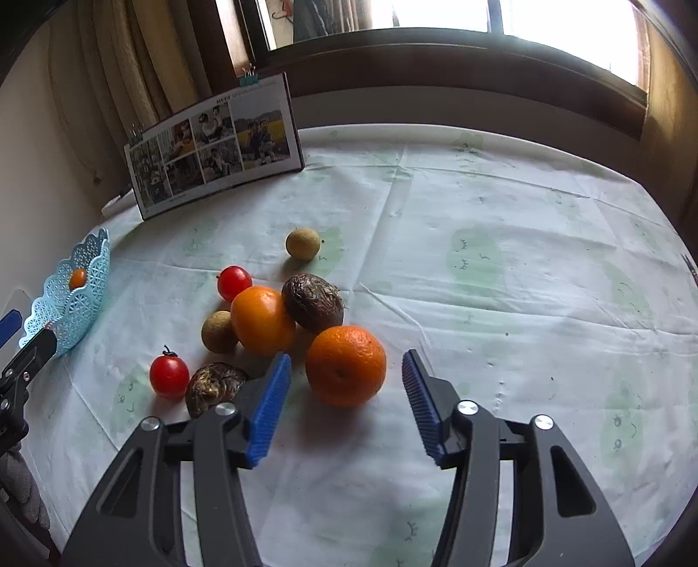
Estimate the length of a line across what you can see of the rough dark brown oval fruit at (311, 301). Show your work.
True span ~ 3.2 cm
Edge pixels: (286, 312), (339, 291)
Apparent span = sqrt((339 - 286)**2 + (312 - 291)**2) = 57 px
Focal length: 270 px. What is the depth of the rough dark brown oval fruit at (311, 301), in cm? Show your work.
Distance = focal length * true span / apparent span = 270 * 3.2 / 57 = 15.2 cm
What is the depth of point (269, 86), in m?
0.267
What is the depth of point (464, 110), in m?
0.478
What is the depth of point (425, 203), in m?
0.234
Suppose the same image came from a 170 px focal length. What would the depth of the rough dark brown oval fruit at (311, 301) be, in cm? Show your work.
Distance = focal length * true span / apparent span = 170 * 3.2 / 57 = 9.5 cm
